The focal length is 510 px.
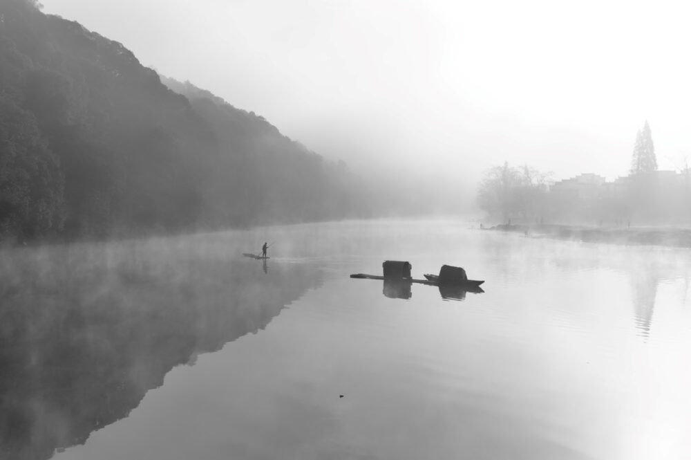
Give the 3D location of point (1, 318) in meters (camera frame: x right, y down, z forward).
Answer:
(-14.17, 3.64, 20.94)

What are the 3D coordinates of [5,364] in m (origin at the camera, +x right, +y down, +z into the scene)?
(-9.64, 3.82, 14.44)

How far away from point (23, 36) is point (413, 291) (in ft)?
137

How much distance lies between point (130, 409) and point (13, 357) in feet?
21.0

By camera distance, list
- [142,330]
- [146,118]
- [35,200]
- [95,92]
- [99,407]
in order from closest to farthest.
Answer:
1. [99,407]
2. [142,330]
3. [35,200]
4. [95,92]
5. [146,118]

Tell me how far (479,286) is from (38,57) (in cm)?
4306

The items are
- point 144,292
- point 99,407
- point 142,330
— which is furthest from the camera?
point 144,292

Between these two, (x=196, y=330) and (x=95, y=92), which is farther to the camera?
(x=95, y=92)

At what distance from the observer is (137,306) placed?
23969mm

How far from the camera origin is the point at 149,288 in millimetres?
29469

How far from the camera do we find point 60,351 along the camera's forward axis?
52.3ft

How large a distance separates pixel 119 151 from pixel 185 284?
33.8 metres

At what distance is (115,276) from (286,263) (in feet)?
49.7

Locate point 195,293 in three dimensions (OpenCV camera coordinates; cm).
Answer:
(-824, 348, 2789)

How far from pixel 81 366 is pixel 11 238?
31185mm

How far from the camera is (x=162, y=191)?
7044 centimetres

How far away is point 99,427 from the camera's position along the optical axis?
1052cm

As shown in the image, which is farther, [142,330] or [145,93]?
[145,93]

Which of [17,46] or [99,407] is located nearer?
[99,407]

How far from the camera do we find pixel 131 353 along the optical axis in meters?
15.8

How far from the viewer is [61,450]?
951 cm

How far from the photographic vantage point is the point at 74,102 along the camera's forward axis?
4734cm

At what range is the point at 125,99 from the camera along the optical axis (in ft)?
224
